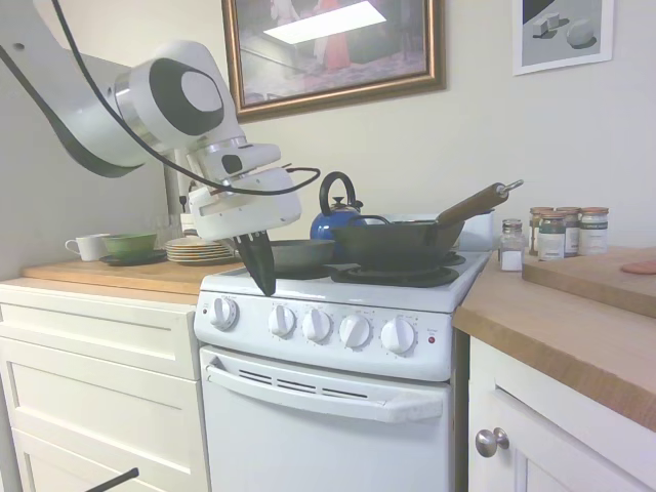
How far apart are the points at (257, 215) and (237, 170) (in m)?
0.064
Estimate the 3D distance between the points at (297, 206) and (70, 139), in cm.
26.9
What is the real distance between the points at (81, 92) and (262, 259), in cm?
29.3
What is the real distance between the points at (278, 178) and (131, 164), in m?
0.174
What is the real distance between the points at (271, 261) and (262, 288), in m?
0.042
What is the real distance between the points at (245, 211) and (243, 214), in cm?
0.7
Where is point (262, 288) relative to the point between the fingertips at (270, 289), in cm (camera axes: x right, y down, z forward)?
-0.9, -0.2, -0.8
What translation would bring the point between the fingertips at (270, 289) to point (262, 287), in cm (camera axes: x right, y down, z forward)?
-0.9, -0.4, -0.8
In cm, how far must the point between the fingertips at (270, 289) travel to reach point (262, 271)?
3.8
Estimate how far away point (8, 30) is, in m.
0.398
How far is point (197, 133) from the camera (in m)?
0.462
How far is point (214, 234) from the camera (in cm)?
60.5
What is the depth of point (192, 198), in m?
0.607
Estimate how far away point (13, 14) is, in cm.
39.6
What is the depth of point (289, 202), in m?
0.515
